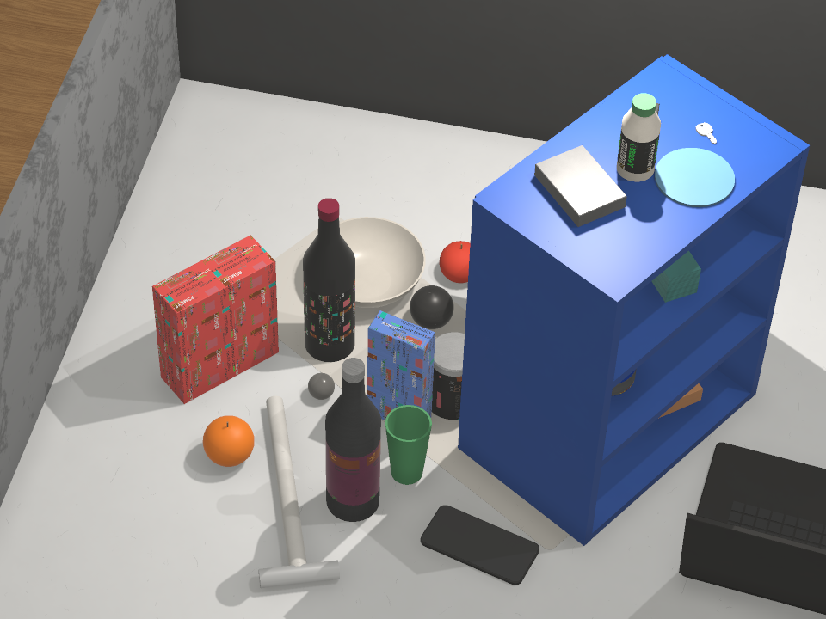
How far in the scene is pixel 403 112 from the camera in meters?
3.77

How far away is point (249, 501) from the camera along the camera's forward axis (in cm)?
326.5

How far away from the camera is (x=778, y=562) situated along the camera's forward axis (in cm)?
303.8

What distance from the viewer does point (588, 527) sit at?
3196 mm

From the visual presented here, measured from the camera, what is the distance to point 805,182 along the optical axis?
3.69 meters

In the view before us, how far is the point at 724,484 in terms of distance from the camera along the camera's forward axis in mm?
3288

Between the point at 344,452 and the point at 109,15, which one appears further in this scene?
the point at 109,15

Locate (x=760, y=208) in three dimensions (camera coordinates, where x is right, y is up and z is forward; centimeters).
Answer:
(47.4, 13.8, 313.8)

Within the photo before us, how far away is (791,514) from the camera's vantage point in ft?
10.68

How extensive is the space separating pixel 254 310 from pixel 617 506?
1.952 feet

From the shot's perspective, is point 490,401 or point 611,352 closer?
point 611,352

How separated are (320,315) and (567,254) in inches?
22.95

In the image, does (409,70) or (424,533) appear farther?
(409,70)

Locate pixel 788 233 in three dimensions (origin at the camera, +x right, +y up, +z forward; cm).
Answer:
(51.3, 10.4, 313.8)

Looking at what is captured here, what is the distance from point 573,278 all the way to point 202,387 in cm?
73.5

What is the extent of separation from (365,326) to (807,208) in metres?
0.75

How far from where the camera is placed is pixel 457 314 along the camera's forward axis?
11.488 ft
